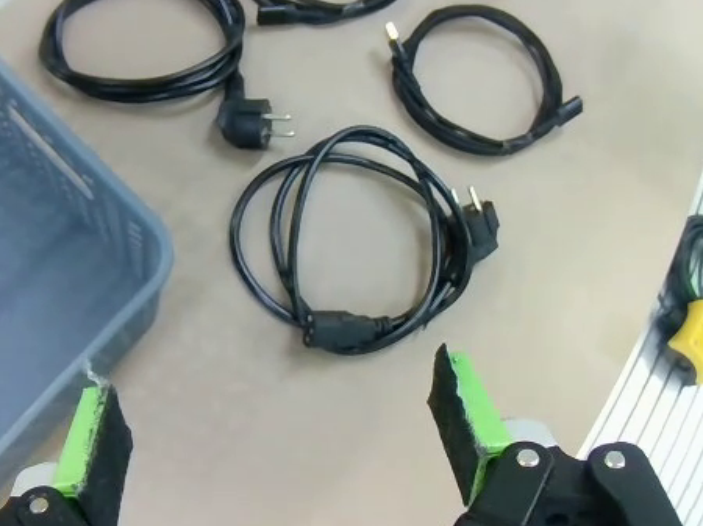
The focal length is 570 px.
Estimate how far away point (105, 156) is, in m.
0.391
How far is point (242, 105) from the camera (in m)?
0.391
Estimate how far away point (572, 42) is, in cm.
51.1
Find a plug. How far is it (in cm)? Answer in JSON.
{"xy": [244, 120], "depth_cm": 38.6}
